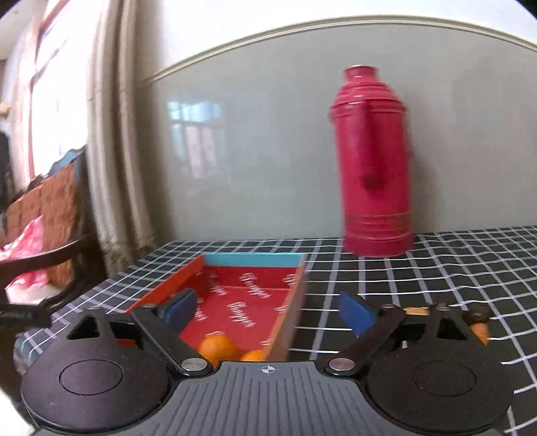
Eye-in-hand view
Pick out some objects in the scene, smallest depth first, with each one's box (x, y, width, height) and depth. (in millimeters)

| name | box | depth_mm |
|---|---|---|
| red open box | [129, 253, 177, 108] | 339 |
| red thermos flask | [331, 66, 82, 191] | 340 |
| beige curtain | [87, 0, 67, 274] | 643 |

